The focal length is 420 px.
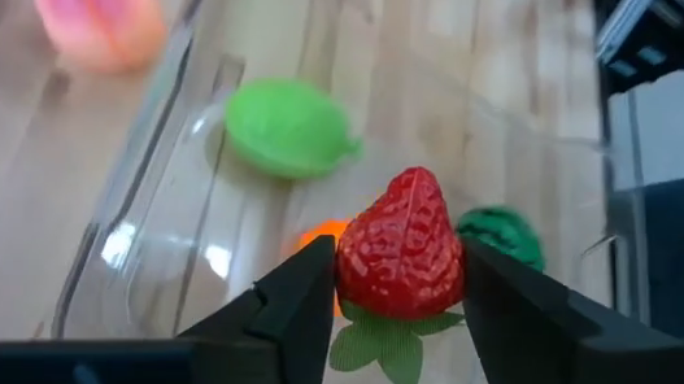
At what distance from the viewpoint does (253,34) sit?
0.263 metres

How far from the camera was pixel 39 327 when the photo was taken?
0.614ft

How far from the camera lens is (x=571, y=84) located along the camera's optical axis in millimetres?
415

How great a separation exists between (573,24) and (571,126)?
128mm

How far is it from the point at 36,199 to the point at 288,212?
12.1 centimetres

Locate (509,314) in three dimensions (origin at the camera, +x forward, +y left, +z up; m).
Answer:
(0.075, -0.030, -0.022)

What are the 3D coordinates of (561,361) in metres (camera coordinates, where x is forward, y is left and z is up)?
(0.060, -0.032, -0.024)

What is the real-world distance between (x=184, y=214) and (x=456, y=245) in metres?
0.167

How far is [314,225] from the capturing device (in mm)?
256

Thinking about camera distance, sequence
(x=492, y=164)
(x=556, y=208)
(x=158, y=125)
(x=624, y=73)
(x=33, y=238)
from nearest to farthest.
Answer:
(x=33, y=238)
(x=158, y=125)
(x=492, y=164)
(x=556, y=208)
(x=624, y=73)

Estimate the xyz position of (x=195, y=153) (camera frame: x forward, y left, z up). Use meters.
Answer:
(0.232, 0.080, 0.021)

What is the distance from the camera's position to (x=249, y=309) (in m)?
0.068

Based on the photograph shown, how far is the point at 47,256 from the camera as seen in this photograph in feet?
0.634

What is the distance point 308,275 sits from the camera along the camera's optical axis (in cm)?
8.0

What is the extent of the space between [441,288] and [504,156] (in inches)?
11.29

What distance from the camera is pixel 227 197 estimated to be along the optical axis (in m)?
0.235

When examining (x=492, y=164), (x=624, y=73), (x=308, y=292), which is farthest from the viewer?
(x=624, y=73)

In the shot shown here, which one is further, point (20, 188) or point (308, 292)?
point (20, 188)

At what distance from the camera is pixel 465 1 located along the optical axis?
365 mm

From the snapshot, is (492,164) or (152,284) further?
(492,164)

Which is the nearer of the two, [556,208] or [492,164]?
[492,164]
